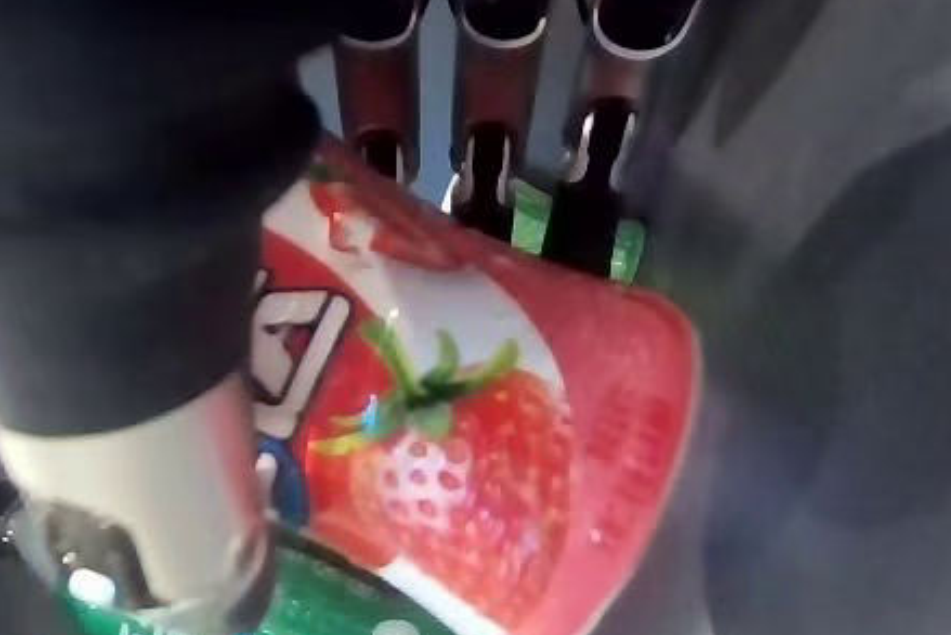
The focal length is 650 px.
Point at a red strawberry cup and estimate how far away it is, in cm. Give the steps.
Location: (473, 408)
Opposite edges: (369, 569), (516, 253)
Apparent size = sqrt((516 - 369)**2 + (569 - 253)**2) = 349 px
Actual size ~ 5.1 cm
Depth = focal length * actual size / apparent size = 650 * 5.1 / 349 = 9.5 cm
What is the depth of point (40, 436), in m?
0.06
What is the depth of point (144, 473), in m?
0.07
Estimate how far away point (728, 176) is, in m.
0.17
